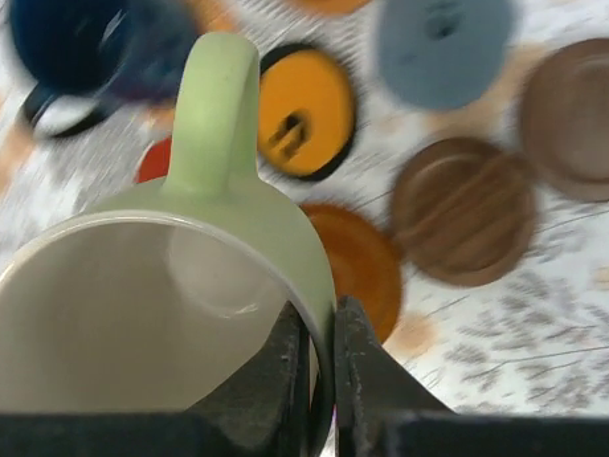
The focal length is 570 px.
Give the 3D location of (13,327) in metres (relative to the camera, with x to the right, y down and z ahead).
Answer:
(-0.067, 0.023, 0.133)

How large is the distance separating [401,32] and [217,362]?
252 mm

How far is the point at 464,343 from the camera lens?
13.89 inches

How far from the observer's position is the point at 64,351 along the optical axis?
0.150 m

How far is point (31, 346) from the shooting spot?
0.141 meters

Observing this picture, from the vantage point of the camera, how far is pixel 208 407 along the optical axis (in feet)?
0.266

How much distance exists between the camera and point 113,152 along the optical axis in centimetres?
42.8

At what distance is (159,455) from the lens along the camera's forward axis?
1.29 inches

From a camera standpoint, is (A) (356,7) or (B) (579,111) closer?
(B) (579,111)

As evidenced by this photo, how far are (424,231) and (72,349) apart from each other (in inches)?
9.47

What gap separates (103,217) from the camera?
11.3cm

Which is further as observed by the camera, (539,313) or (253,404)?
(539,313)

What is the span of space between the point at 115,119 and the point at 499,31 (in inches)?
10.63

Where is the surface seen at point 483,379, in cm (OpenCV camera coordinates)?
(11.2, 9.4, 35.0)

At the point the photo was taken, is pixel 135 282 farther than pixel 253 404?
Yes

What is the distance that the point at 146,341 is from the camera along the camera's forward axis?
0.169 m

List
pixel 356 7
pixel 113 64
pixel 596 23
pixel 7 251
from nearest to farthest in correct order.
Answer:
pixel 596 23 → pixel 356 7 → pixel 113 64 → pixel 7 251

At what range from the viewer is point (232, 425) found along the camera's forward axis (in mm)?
72

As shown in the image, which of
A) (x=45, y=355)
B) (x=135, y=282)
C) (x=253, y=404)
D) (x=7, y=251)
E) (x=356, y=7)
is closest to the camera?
(x=253, y=404)

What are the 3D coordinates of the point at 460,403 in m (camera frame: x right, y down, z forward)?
(0.099, 0.111, 0.356)

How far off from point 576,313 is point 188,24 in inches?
11.66

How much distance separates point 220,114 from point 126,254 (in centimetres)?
6.1

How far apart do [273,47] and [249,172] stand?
0.257m
